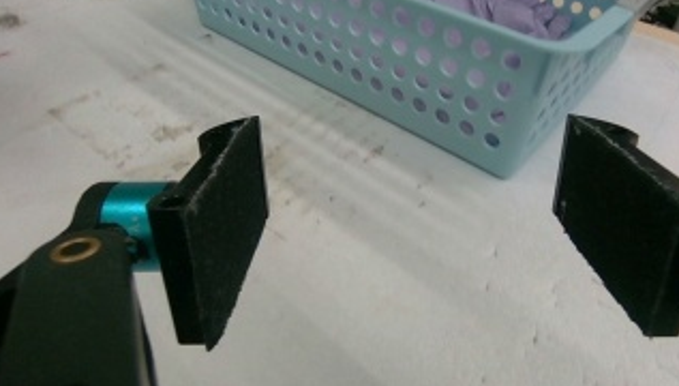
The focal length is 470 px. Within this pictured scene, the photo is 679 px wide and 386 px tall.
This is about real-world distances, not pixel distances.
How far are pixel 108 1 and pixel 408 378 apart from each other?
1.273 ft

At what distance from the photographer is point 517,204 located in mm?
227

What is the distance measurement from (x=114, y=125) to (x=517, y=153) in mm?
224

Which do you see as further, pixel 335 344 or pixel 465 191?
pixel 465 191

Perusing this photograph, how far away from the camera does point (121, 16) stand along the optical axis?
0.375 meters

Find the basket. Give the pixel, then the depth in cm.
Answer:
(425, 46), 22.1 cm

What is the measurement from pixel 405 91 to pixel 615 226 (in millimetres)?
173

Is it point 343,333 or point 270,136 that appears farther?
point 270,136

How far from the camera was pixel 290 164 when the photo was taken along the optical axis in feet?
0.821

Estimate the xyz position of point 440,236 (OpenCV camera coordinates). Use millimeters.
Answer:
(47, 20, 214)

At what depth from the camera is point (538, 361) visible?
0.171m

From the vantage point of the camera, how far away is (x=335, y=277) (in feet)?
0.655

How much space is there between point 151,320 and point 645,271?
0.171m

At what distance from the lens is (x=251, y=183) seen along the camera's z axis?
10.2 centimetres

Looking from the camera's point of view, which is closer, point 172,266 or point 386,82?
point 172,266

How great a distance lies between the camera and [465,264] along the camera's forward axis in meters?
0.203

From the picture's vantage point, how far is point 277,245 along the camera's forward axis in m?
0.212

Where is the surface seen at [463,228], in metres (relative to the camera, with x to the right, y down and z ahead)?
(0.059, 0.017, 0.217)
